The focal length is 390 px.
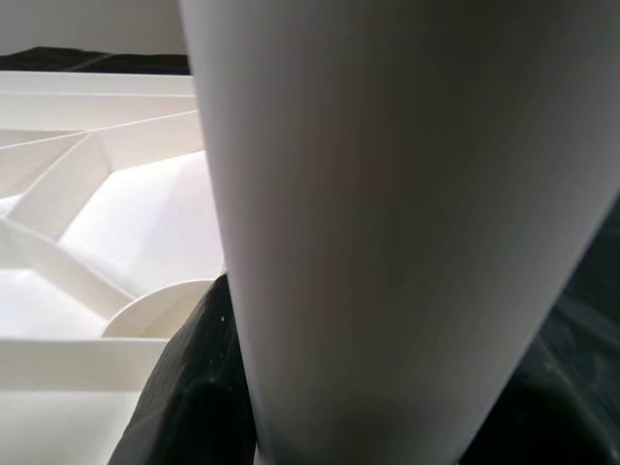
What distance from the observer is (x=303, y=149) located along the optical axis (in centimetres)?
4.7

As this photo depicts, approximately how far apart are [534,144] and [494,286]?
0.019 meters

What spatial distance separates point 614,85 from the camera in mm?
42

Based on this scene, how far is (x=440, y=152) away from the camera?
1.69 inches

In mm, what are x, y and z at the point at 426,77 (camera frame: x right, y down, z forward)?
(12, -15, 40)

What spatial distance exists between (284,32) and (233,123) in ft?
0.044

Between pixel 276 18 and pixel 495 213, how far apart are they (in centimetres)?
3.3

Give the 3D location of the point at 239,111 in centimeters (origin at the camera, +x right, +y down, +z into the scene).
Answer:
(-0.9, -1.5, 5.0)

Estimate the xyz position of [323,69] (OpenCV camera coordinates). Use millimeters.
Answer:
(2, -17, 43)

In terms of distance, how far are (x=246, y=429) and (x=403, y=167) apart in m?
0.047

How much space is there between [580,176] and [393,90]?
2.6 centimetres

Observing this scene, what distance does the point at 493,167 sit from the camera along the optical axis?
0.144 feet

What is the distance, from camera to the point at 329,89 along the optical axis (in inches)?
1.70

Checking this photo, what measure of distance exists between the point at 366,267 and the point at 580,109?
0.030 metres

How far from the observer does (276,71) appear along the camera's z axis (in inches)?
1.77

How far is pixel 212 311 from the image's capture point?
6.5 cm

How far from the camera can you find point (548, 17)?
0.037m

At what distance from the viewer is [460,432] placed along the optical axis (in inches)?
2.29
